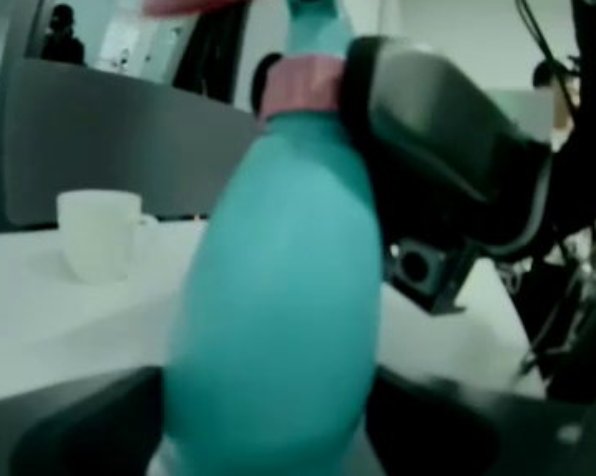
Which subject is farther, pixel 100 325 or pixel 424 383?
pixel 100 325

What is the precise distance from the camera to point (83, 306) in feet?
0.50

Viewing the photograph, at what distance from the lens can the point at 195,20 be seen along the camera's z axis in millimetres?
893

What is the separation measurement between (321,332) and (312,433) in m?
0.03

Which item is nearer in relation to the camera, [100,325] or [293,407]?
[293,407]

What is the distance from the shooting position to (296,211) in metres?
0.06

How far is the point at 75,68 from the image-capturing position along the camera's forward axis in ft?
0.75

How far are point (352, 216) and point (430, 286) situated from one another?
4.00 inches

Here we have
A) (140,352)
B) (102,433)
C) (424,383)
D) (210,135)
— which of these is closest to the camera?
(102,433)

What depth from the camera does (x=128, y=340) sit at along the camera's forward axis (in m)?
0.14

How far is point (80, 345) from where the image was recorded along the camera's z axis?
0.377 feet

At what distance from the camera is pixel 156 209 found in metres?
0.41

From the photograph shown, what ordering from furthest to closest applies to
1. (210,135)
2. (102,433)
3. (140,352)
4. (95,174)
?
1. (210,135)
2. (95,174)
3. (140,352)
4. (102,433)

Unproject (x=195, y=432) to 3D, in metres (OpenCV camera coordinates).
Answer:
(-0.026, 0.053, 0.053)

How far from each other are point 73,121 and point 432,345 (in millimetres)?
513

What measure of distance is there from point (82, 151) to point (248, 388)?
1.349 ft

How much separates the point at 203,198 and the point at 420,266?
1.453 ft

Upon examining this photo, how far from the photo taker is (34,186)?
0.23 meters

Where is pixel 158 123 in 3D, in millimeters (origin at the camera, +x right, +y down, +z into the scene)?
(-229, -197, 361)

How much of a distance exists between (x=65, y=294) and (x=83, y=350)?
0.08 meters

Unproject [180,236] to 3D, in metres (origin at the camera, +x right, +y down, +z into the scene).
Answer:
(-0.190, -0.003, 0.376)

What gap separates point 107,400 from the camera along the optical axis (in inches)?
1.64

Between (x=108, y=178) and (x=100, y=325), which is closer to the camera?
(x=100, y=325)
